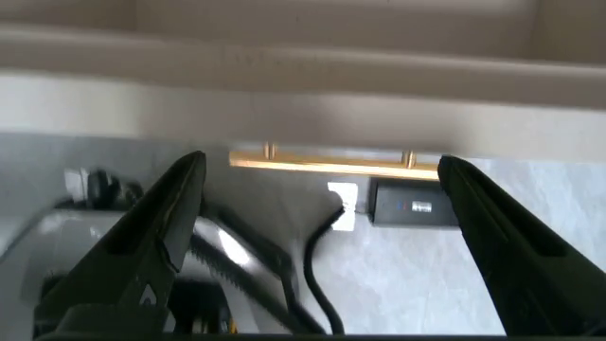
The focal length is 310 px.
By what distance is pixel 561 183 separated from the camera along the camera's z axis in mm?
679

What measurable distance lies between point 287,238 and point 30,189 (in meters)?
0.59

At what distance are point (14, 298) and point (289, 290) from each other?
0.42 m

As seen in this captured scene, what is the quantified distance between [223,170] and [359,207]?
314 millimetres

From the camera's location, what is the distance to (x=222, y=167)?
672 mm

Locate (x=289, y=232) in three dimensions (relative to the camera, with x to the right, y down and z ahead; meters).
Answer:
(-0.027, 0.146, 0.718)

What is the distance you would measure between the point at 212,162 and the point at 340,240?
1.126ft

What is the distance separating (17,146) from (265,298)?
63.9cm

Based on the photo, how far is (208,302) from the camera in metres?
0.48

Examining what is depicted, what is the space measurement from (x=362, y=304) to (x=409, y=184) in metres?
0.35

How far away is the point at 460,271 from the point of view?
748mm

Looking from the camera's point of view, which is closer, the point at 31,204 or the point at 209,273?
the point at 209,273

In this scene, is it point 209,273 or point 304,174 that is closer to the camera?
point 209,273

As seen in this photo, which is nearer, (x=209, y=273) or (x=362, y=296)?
(x=209, y=273)

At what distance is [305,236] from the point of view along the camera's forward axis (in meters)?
0.72

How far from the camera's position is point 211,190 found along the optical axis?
0.69 metres

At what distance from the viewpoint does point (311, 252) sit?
735 mm

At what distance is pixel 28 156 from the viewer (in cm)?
66.3

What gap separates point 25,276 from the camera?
1.497ft

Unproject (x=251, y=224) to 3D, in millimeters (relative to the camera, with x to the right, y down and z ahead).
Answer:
(-114, 127, 712)

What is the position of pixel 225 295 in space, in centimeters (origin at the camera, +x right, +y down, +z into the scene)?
(-11.6, 19.5, 47.6)
